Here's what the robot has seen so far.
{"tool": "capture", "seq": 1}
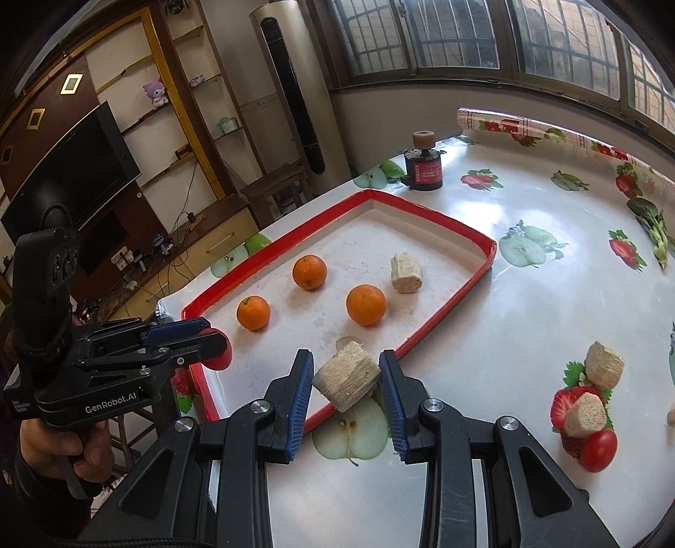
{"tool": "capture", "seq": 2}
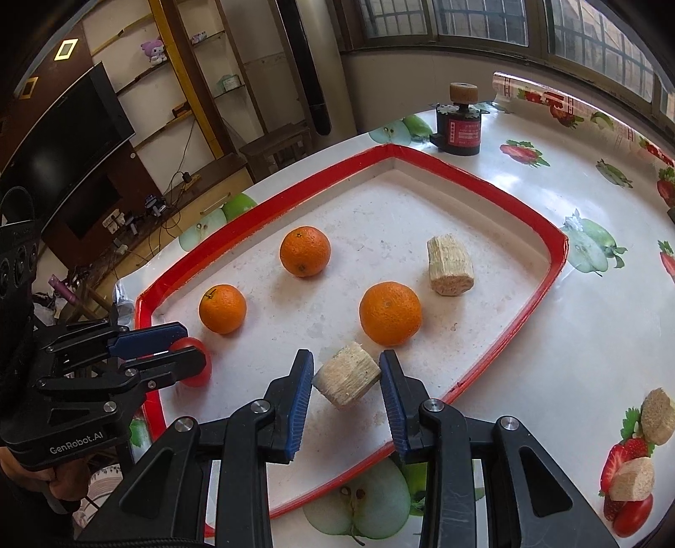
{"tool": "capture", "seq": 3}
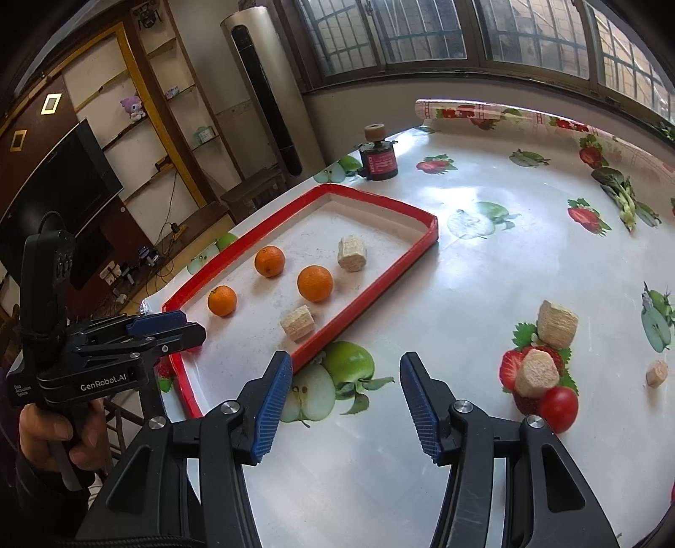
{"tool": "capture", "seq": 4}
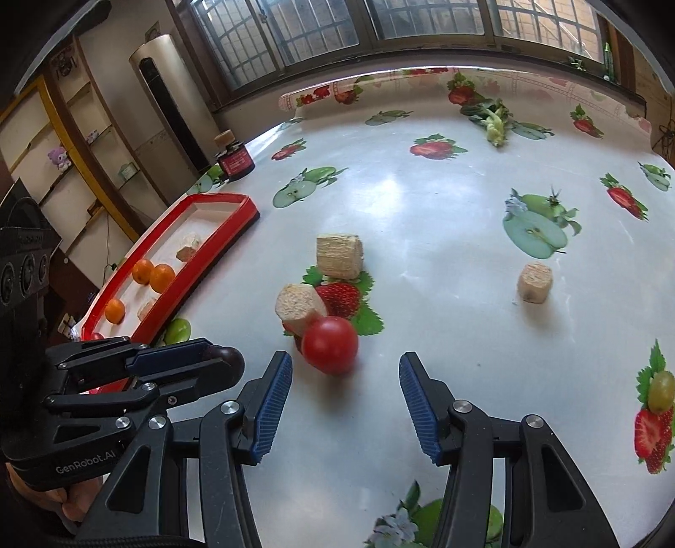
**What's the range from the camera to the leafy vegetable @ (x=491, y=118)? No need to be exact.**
The distance from the camera to the leafy vegetable @ (x=491, y=118) is 28 cm.

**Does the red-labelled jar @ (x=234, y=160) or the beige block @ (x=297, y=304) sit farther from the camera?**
Of the red-labelled jar @ (x=234, y=160) and the beige block @ (x=297, y=304), the camera is farther from the red-labelled jar.

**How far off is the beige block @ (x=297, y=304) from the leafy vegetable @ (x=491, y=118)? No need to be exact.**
From the leafy vegetable @ (x=491, y=118) to the beige block @ (x=297, y=304) it is 38 cm.

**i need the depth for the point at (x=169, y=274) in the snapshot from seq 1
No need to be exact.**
The estimated depth of the point at (x=169, y=274) in the snapshot from seq 1 from the camera is 145 cm.

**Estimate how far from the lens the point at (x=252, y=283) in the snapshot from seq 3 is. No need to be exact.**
Looking through the camera, the point at (x=252, y=283) in the snapshot from seq 3 is about 31 cm away.

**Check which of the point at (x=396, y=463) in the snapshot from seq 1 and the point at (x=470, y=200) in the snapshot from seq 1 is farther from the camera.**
When the point at (x=396, y=463) in the snapshot from seq 1 and the point at (x=470, y=200) in the snapshot from seq 1 are compared by camera distance, the farther is the point at (x=470, y=200) in the snapshot from seq 1.

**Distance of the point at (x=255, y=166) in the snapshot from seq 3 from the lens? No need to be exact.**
From where the picture was taken, the point at (x=255, y=166) in the snapshot from seq 3 is about 195 cm away.

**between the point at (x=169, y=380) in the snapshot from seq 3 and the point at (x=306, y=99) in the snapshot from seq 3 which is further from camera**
Seen from the camera, of the point at (x=169, y=380) in the snapshot from seq 3 and the point at (x=306, y=99) in the snapshot from seq 3 the further one is the point at (x=306, y=99) in the snapshot from seq 3.

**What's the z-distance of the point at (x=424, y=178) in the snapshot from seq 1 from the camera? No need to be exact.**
The camera is separated from the point at (x=424, y=178) in the snapshot from seq 1 by 36 cm.

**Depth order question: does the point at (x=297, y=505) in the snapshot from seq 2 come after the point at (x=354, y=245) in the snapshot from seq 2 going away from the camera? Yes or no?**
no

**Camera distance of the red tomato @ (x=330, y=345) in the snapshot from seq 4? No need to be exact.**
From the lens, the red tomato @ (x=330, y=345) in the snapshot from seq 4 is about 13 cm away.

